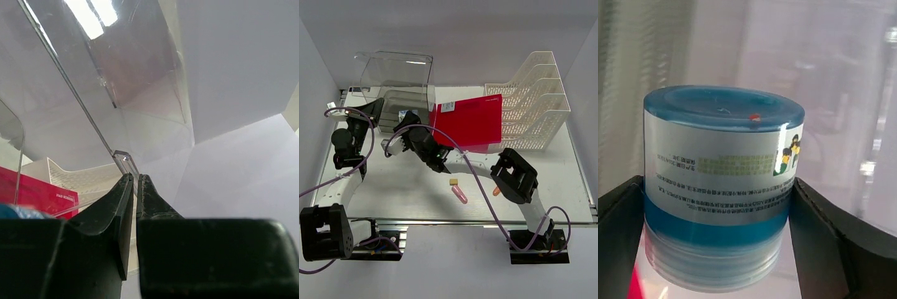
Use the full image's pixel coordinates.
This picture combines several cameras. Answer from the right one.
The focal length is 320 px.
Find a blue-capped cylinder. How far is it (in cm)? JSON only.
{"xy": [722, 151], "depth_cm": 10.0}
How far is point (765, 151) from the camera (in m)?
0.104
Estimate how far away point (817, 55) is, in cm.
40.3
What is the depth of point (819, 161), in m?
0.505
